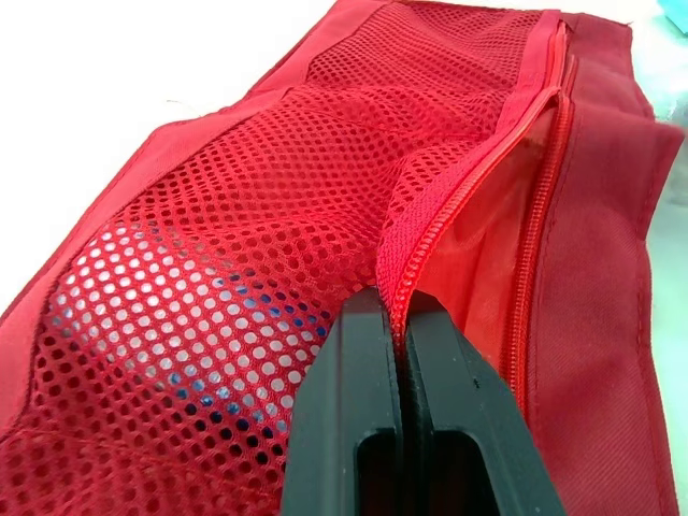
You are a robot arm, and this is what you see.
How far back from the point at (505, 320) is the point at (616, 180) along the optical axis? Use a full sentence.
The depth offset of the point at (616, 180) relative to the point at (505, 320) is 2.8 centimeters.
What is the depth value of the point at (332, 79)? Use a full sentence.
In camera coordinates, the point at (332, 79) has a depth of 17.5 centimeters.
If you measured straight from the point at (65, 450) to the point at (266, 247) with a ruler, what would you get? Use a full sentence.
The actual distance between the point at (65, 450) and the point at (266, 247) is close to 6.0 centimeters.
